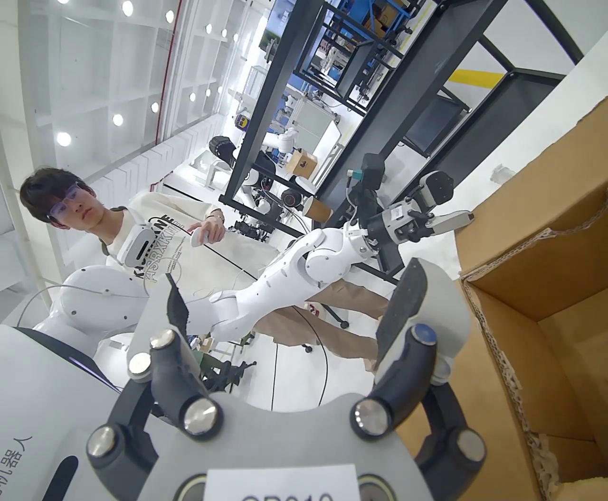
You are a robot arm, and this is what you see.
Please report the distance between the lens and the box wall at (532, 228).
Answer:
roughly 20.3 cm
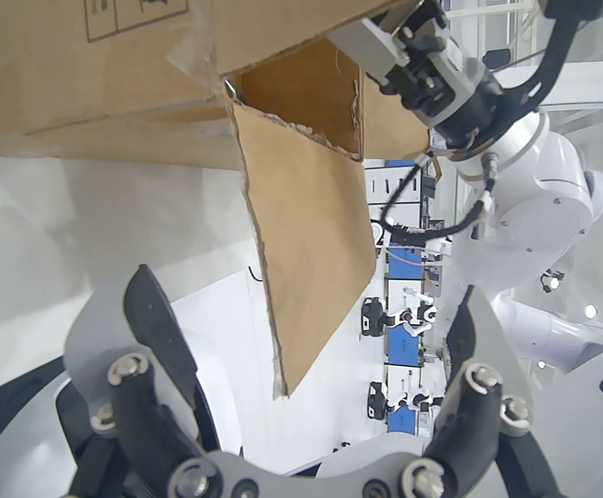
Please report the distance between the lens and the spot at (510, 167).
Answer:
roughly 24.2 cm
